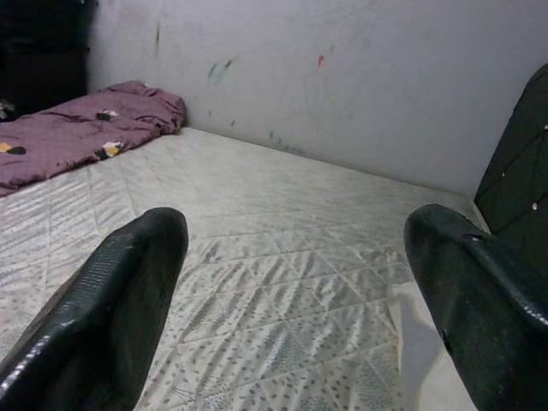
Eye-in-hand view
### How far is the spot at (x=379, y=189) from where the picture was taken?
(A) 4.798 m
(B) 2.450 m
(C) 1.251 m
(C)

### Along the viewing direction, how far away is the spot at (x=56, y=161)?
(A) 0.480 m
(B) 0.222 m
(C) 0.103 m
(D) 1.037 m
(D)

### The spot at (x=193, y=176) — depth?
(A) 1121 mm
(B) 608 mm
(A)

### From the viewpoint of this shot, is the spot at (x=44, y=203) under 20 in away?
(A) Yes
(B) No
(B)

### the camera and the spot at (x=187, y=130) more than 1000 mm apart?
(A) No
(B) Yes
(B)

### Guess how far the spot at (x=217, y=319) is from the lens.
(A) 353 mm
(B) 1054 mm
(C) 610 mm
(C)

